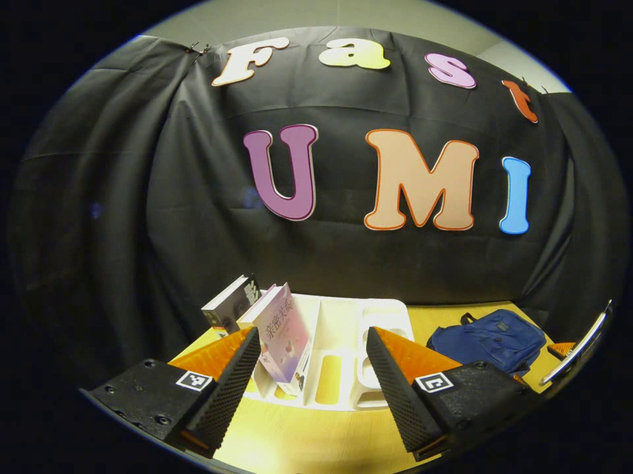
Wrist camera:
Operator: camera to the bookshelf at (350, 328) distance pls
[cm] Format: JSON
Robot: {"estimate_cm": 44.6}
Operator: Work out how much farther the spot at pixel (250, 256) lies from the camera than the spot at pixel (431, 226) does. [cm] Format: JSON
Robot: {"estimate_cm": 16.0}
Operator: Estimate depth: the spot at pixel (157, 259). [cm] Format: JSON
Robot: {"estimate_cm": 60.7}
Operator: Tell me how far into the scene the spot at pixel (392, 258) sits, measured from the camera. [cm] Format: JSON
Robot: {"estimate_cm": 60.9}
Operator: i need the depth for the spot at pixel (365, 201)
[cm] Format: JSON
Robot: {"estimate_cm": 55.3}
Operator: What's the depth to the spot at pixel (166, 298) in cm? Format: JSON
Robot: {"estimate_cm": 63.5}
